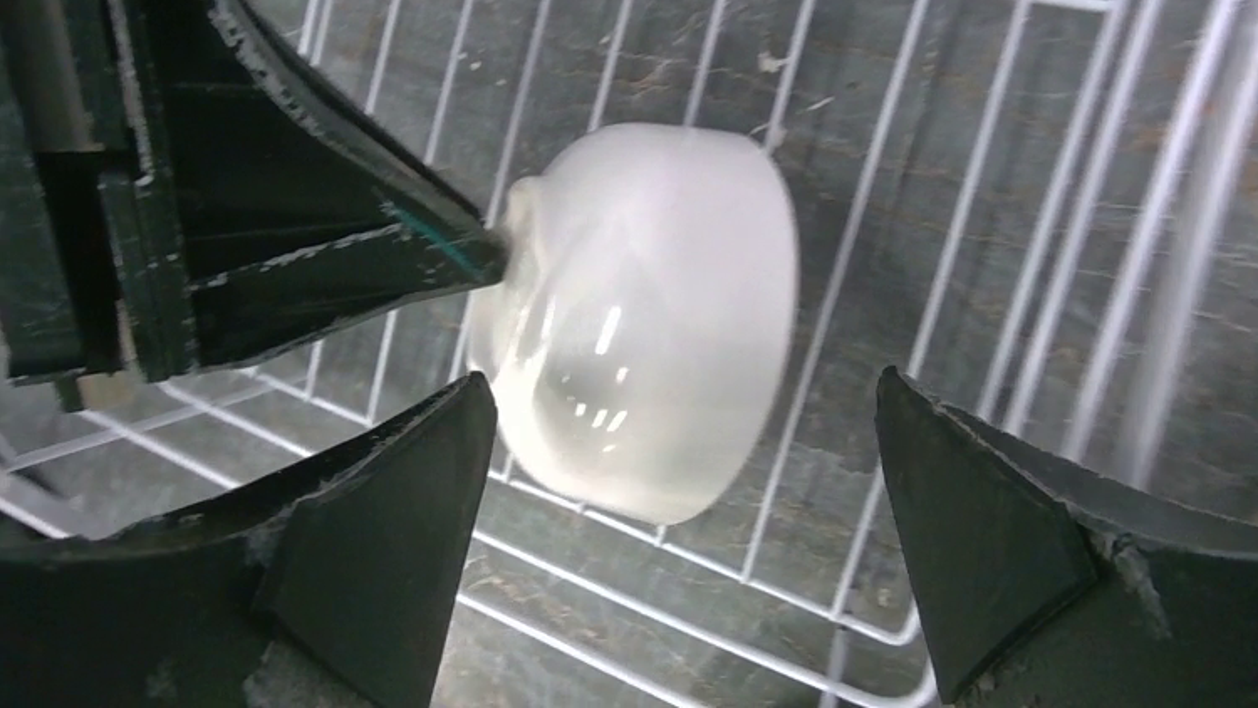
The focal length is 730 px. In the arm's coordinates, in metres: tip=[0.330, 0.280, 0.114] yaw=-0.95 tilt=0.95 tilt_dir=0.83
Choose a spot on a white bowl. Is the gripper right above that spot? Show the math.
White bowl: at (633, 326)
Going straight down, the gripper lands at: (711, 382)
Gap right in the image ~ -0.017 m
Gap up in the image ~ 0.012 m
Image right, in the arm's axes = (cos(yaw), sin(yaw)) = (cos(-0.95), sin(-0.95)) = (0.582, -0.813)
Image up, in the arm's axes = (-sin(yaw), cos(yaw)) = (0.813, 0.582)
Move = gap right * image right + gap up * image up = -0.017 * (0.582, -0.813) + 0.012 * (0.813, 0.582) = (0.000, 0.021) m
Goal = tip + move = (0.330, 0.280) + (0.000, 0.021) = (0.330, 0.301) m
Distance to move = sqrt(0.000**2 + 0.021**2) = 0.021 m
Lined up (within 0.02 m)? 0.021 >= 0.02, so no
